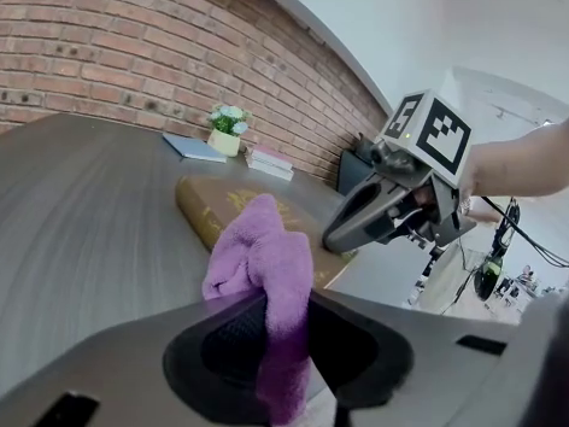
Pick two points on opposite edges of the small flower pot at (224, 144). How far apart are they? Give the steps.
Physical size ≈ 11.2 cm
Edge pixels: (209, 139), (238, 148)
Apparent size = √((238 − 209)² + (148 − 139)²) = 30 px
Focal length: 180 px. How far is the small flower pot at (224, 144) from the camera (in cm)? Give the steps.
Depth = focal length × physical size ÷ apparent size = 180 × 11.2 ÷ 30 = 67.2 cm
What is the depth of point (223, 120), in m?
0.575
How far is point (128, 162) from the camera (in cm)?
28.8
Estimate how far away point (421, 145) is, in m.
0.127
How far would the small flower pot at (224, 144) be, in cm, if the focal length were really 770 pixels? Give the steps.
Depth = focal length × physical size ÷ apparent size = 770 × 11.2 ÷ 30 = 287.5 cm
